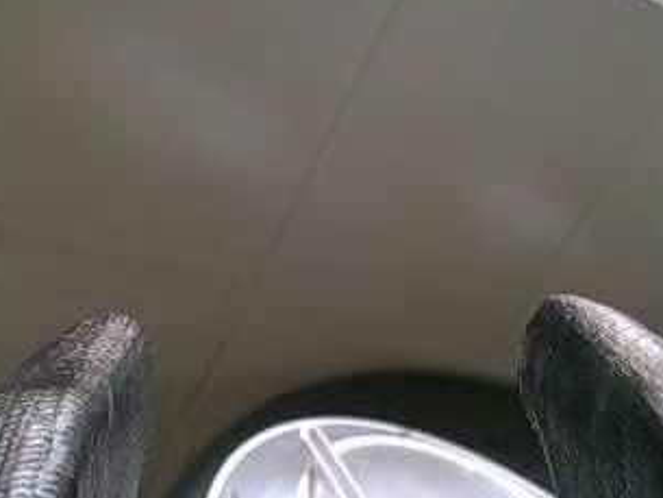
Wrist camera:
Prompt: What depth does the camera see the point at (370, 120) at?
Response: 18.2 inches

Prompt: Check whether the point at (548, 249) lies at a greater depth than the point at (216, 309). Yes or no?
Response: yes

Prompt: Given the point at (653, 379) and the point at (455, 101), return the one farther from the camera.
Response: the point at (455, 101)

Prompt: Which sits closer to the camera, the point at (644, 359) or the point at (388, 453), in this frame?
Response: the point at (644, 359)

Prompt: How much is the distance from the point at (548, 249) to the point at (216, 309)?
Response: 8.6 inches

